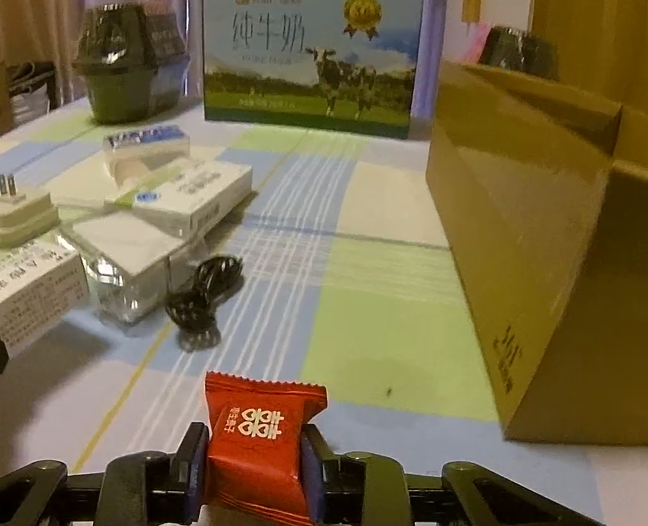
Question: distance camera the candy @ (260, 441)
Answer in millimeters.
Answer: Somewhere near 125 millimeters.

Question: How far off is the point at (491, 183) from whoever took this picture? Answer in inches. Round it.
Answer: Close to 10 inches.

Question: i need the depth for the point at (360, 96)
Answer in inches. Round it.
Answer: I'd say 23 inches.

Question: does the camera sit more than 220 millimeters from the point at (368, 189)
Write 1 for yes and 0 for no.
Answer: 1

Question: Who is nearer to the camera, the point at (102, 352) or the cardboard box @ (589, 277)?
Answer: The cardboard box @ (589, 277), by the look of it.

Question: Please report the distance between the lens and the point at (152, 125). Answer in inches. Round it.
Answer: 24 inches from the camera.

